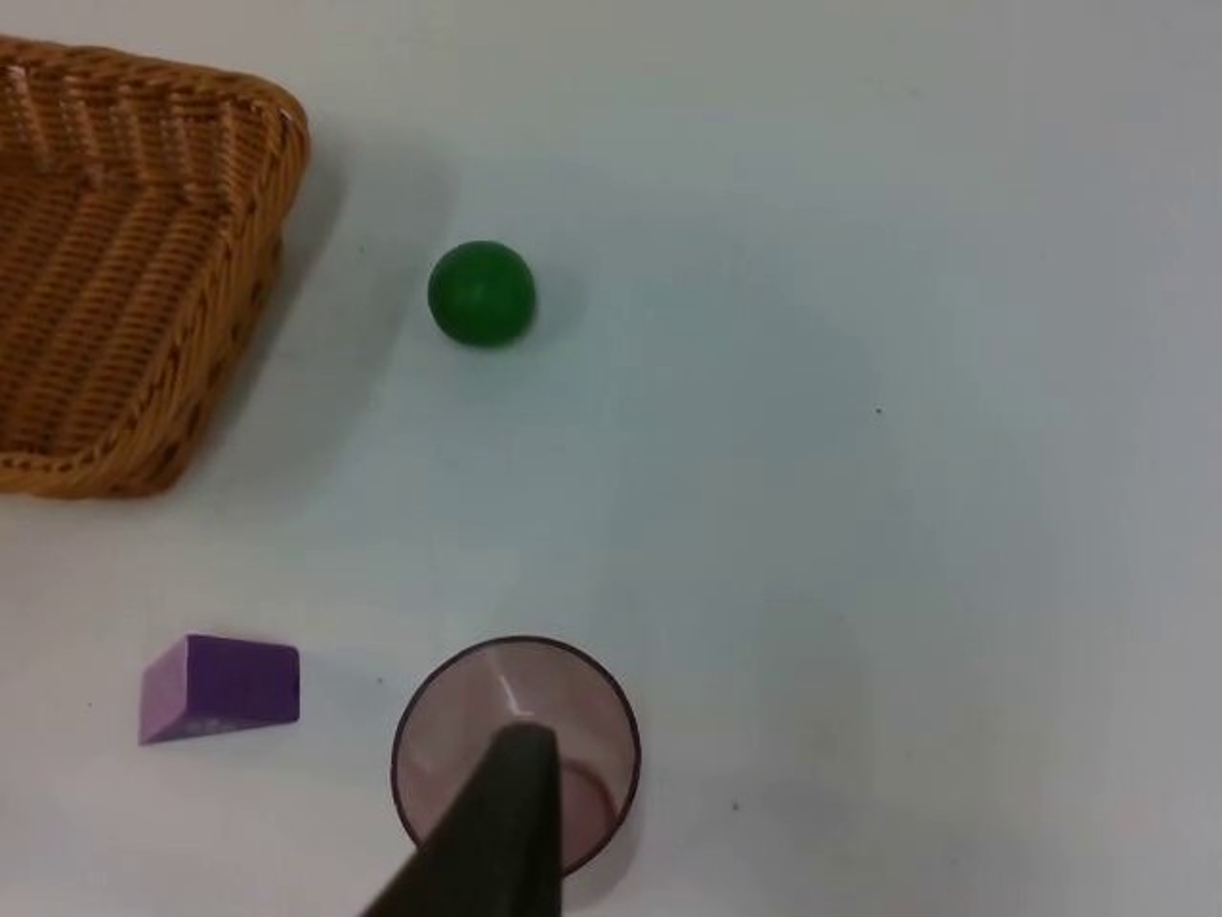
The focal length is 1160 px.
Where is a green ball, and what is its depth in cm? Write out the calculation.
Position in the image: (480, 291)
Opposite edges: (428, 295), (535, 295)
Size in pixels = 535 - 428 = 107 px
Real size ≈ 4.4 cm
Depth = focal length · real size / size in pixels = 1160 · 4.4 / 107 = 47.7 cm
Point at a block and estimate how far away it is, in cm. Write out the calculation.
Position in the image: (220, 684)
Opposite edges: (142, 689), (298, 689)
Size in pixels = 298 - 142 = 156 px
Real size ≈ 5.7 cm
Depth = focal length · real size / size in pixels = 1160 · 5.7 / 156 = 42.4 cm
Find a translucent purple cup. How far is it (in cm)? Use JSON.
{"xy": [442, 709], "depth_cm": 34.0}
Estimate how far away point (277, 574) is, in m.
0.46
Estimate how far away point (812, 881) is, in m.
0.39
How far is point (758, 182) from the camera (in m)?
0.53
